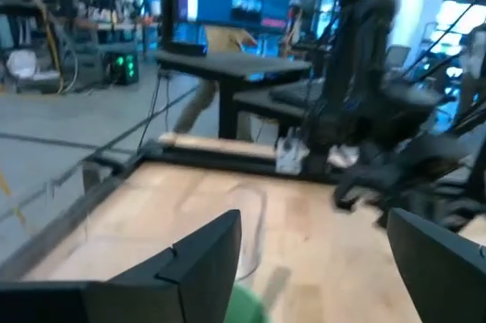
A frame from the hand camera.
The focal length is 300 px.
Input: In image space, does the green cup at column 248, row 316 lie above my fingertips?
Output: nope
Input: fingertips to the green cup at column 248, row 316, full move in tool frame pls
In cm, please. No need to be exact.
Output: 4 cm left; 11 cm down; 6 cm forward
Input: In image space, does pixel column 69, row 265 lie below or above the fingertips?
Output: below
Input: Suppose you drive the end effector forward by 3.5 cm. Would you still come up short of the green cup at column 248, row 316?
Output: yep
